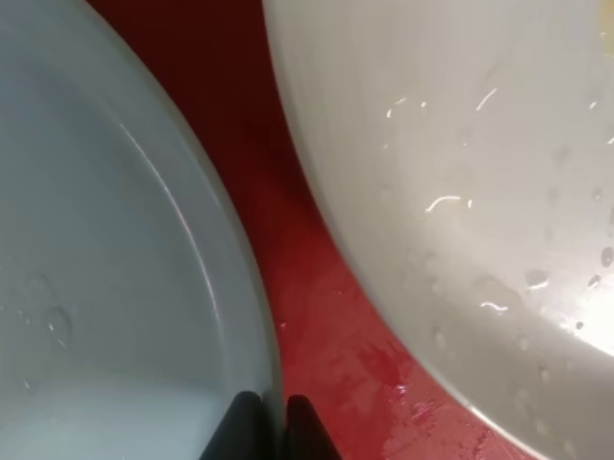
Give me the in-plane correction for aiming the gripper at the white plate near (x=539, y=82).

right 0.044 meters, up 0.057 meters

